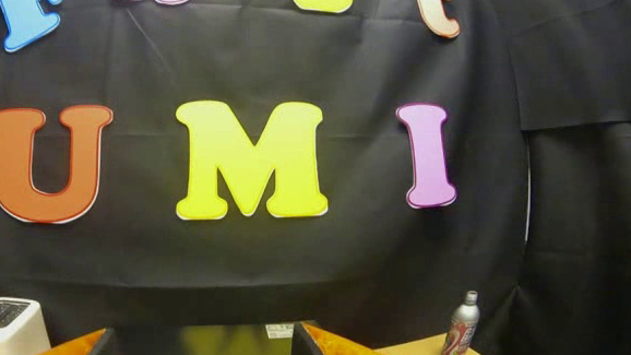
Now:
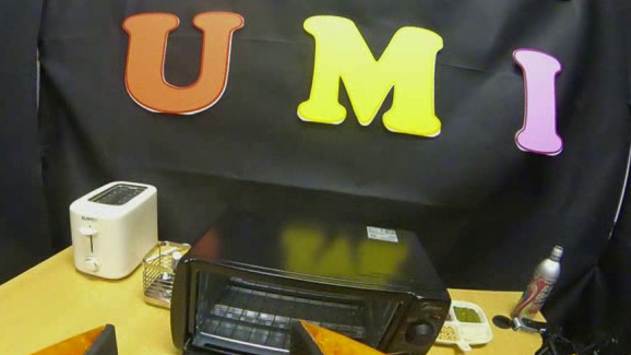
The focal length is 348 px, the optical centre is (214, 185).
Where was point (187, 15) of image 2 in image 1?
[53, 111]
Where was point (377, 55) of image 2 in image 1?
[254, 139]
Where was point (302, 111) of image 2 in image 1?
[182, 210]
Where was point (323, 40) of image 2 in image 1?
[197, 130]
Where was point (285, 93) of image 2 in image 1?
[161, 192]
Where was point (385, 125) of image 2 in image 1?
[270, 211]
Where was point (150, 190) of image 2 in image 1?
[33, 307]
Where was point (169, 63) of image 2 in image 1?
[37, 167]
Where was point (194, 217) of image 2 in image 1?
[85, 327]
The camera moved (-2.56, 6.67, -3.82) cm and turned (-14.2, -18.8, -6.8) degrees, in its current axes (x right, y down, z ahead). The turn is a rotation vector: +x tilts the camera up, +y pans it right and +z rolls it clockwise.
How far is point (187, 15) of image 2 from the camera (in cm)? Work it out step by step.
Same point in image 1: (53, 111)
Lens distortion: too large to triangulate
Estimated depth: about 77.1 cm
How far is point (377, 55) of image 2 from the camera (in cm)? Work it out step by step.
Same point in image 1: (254, 139)
Lens distortion: too large to triangulate
Estimated depth: about 68.6 cm
